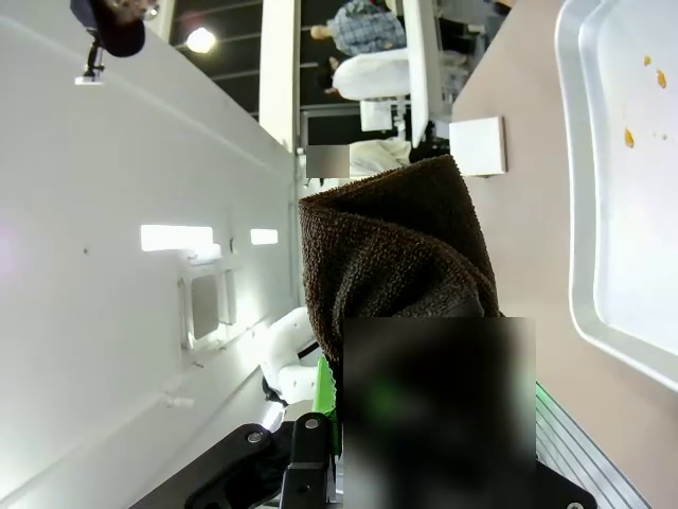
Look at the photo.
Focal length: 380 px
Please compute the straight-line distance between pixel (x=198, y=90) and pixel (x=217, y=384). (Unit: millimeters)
Best guess: 2584 millimeters.
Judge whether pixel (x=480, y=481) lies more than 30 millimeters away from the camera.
yes
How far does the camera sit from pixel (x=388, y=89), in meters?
Roughly 3.426 meters.
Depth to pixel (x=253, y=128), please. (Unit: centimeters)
The depth is 421.4 centimeters.
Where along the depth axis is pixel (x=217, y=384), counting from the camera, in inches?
Somewhere near 123.6 inches.
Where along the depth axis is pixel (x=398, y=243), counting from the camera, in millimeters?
It's roughly 114 millimeters from the lens.
